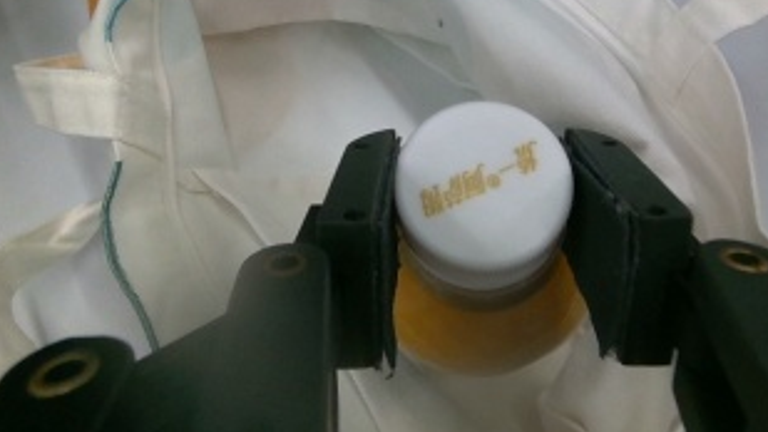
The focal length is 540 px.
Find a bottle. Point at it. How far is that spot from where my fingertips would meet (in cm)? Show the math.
Where the fingertips would meet: pixel (474, 172), depth: about 11.2 cm
Bottle: pixel (488, 301), depth: about 9.8 cm
Forward = object depth - fingertip depth = 9.8 - 11.2 = -1.4 cm
Right of the fingertips: about 0.1 cm
Down from the fingertips: about 2.3 cm
Total distance = sqrt(forward^2 + right^2 + down^2) = sqrt((-1.4)^2 + 0.1^2 + 2.3^2) = 2.7 cm
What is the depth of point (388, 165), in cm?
10.0
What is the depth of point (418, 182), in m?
0.094
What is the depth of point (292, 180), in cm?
26.3
